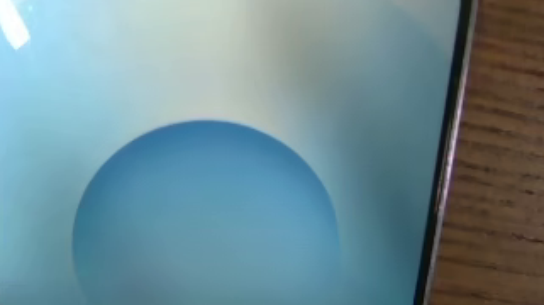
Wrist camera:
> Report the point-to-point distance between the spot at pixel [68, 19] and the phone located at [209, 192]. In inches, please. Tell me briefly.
My estimate is 1.2 in.
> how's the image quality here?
soft and a bit blurry
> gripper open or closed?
can't tell, gripper isn't in view
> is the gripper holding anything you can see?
no, no gripper or grasp visible
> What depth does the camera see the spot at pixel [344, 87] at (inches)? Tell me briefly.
Maybe 3.2 in.
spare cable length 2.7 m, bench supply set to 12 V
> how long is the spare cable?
2.7 m
